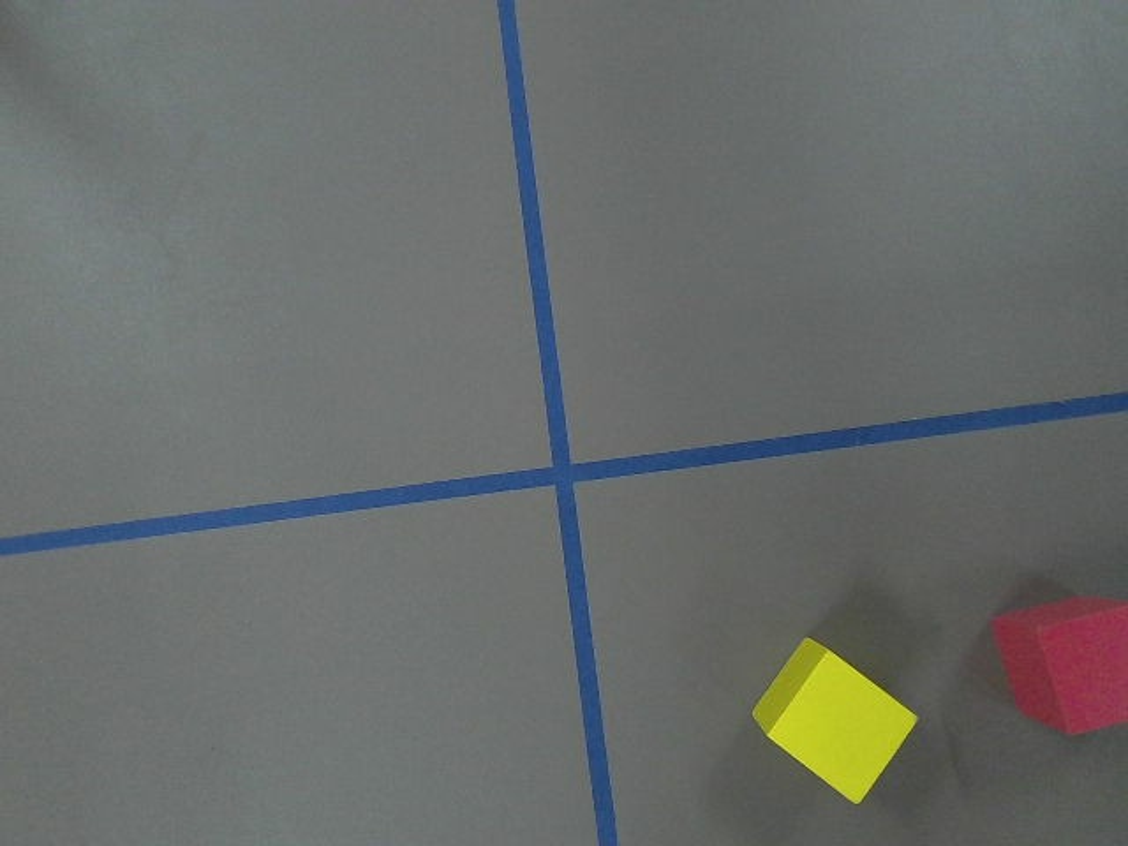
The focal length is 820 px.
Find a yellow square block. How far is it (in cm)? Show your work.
Location: (823, 712)
Endpoints: (776, 676), (888, 761)
Span in pixels = sqrt((888 - 776)^2 + (761 - 676)^2) = 141 px
True span ≈ 6.5 cm
Depth = focal length * true span / span in pixels = 820 * 6.5 / 141 = 37.8 cm
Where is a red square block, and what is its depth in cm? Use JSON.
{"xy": [1063, 647], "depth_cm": 37.6}
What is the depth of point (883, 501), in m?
0.438
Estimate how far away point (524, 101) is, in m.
0.480
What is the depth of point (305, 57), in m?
0.493
